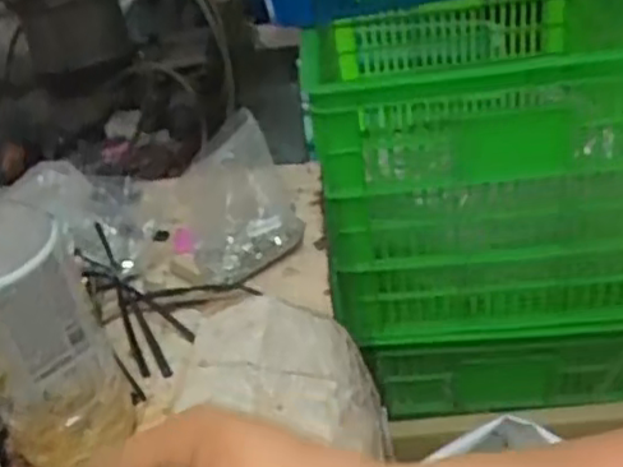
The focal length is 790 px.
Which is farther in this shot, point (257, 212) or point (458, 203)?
point (458, 203)

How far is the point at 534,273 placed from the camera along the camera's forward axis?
2188 millimetres

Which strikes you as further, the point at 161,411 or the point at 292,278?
the point at 292,278

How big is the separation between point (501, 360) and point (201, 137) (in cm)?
102.3

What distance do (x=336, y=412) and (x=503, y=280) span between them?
167.5cm

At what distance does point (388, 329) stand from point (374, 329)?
0.058m

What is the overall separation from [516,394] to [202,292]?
153.9 cm

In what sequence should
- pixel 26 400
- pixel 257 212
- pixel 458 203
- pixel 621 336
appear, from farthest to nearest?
pixel 458 203, pixel 621 336, pixel 257 212, pixel 26 400

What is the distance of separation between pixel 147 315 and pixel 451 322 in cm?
154.3

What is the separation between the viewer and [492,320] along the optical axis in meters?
2.178

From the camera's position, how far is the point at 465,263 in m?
2.419

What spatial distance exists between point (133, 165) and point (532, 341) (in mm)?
1235

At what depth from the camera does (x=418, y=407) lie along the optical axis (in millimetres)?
2306

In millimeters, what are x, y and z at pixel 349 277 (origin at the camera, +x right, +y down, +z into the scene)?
(117, 137, 2469)

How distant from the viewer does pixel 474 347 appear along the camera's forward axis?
85.87 inches

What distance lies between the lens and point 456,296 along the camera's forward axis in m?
2.279

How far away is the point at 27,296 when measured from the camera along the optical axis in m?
0.465

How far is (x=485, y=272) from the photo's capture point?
2287mm

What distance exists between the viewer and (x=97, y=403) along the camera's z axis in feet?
2.127

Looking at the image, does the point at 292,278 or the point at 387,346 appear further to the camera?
the point at 387,346

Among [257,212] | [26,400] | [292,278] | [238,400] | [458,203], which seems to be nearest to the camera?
[26,400]

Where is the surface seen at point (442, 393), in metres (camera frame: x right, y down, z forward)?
(0.368, 0.452, 2.254)

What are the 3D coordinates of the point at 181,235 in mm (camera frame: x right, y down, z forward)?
(-171, 3, 1029)
